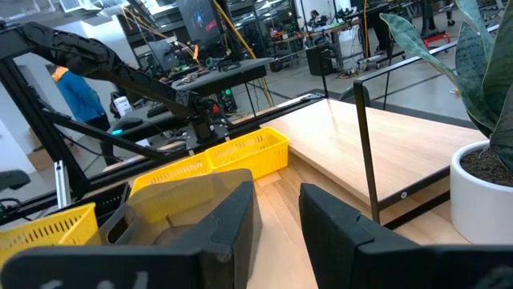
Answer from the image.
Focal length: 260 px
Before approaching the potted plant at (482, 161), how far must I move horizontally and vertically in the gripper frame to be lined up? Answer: Right by 19.8cm, down by 4.1cm.
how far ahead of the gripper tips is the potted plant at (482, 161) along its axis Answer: Around 12.1cm.
